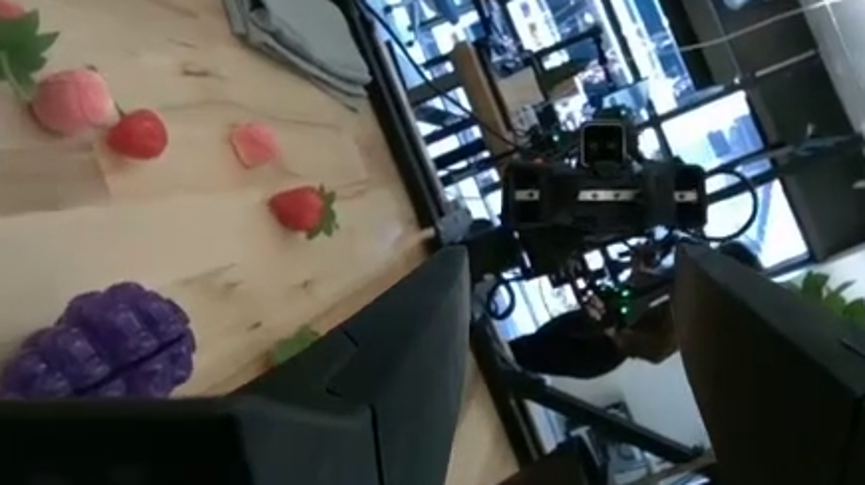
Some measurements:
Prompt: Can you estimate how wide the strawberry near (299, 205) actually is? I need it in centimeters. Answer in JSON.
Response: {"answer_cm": 3.9}

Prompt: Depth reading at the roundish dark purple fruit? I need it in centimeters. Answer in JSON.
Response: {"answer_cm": 21.5}

